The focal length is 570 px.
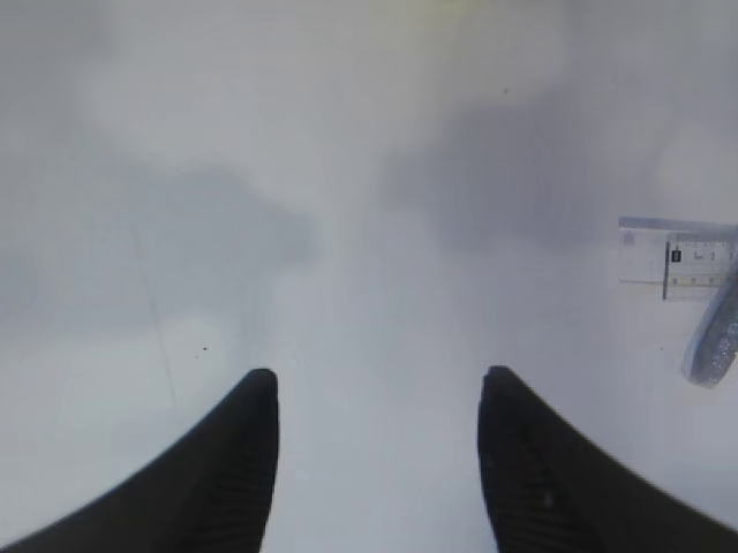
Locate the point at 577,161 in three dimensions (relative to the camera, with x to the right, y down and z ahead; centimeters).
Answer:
(9.5, -4.4, 26.1)

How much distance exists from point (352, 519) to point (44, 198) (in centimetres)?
18.5

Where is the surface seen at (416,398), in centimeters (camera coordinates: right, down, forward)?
(2.1, 6.2, 25.1)

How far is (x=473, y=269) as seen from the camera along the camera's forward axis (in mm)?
254

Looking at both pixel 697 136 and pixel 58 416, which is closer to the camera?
pixel 58 416

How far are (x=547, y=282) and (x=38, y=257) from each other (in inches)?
8.50

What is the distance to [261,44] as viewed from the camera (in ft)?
0.787

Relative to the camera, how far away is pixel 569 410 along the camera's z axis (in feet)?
0.861

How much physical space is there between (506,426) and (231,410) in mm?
48

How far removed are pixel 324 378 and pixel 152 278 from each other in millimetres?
83

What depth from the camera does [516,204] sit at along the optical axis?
10.12 inches

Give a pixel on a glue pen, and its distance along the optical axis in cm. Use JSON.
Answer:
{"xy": [715, 334], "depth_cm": 26.7}

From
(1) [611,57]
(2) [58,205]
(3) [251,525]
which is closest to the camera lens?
(3) [251,525]

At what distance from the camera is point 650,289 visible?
0.267 m

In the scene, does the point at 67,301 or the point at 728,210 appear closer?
the point at 67,301

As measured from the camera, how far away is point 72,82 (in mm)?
230

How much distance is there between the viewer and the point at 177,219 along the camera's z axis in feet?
0.772

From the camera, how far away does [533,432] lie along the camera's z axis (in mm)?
91
